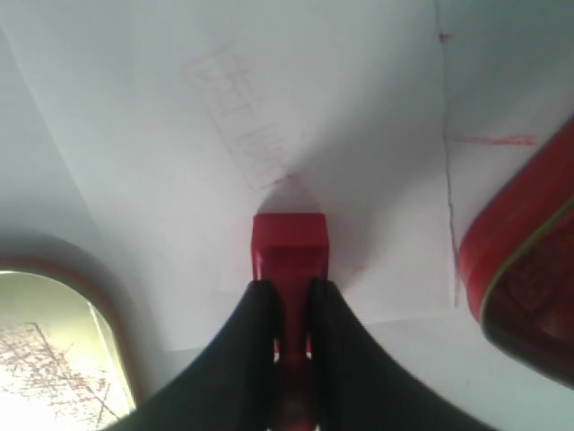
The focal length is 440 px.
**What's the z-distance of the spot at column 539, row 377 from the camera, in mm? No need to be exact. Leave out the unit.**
162

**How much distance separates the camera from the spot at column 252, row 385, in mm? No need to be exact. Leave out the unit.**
71

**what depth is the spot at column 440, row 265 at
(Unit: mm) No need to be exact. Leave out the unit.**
137

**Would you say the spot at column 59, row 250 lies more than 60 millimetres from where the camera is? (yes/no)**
yes

